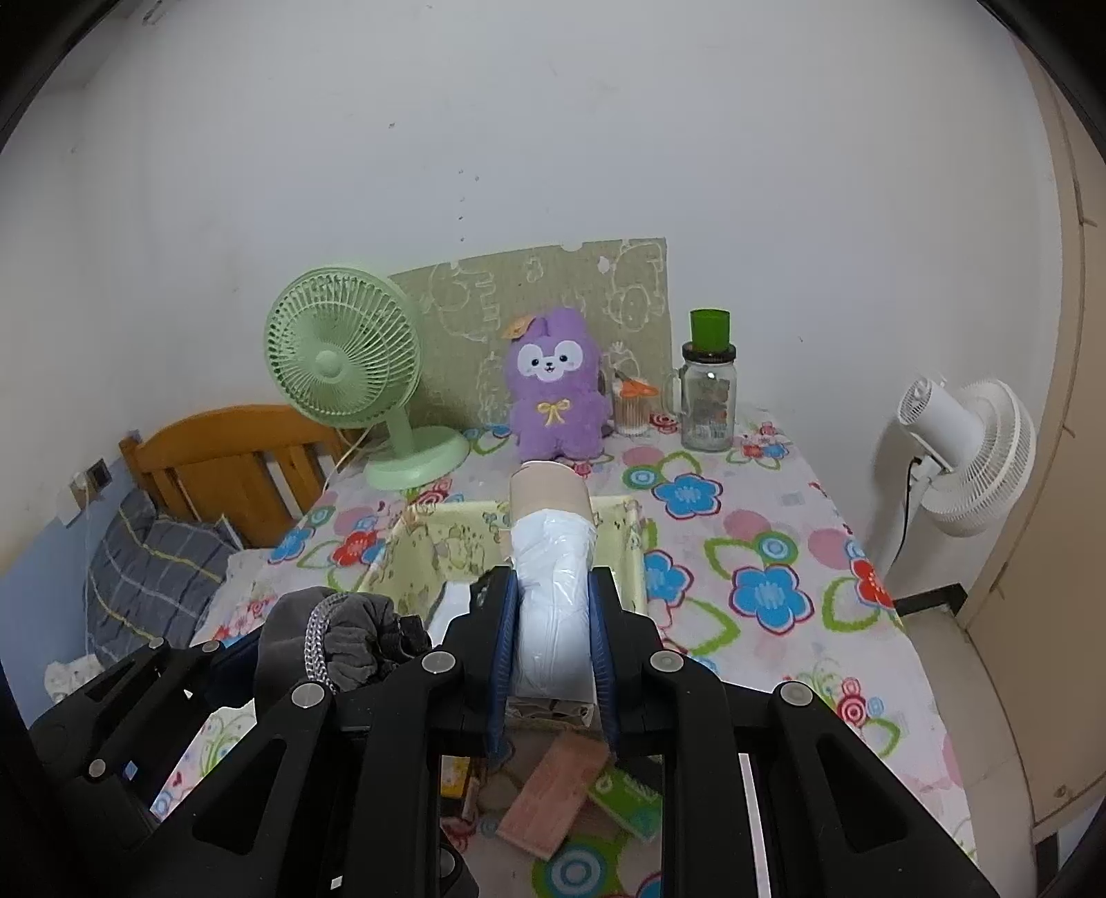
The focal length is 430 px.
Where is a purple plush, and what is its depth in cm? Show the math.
Position in the image: (558, 409)
Edge pixels: (508, 389), (597, 381)
Size in the image = √((597 - 508)² + (389 - 381)²) = 89 px
Actual size ≈ 12.3 cm
Depth = focal length · actual size / size in the image = 430 · 12.3 / 89 = 59.4 cm
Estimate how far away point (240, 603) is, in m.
0.398
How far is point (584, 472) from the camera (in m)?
0.552
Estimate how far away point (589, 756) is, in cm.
23.6
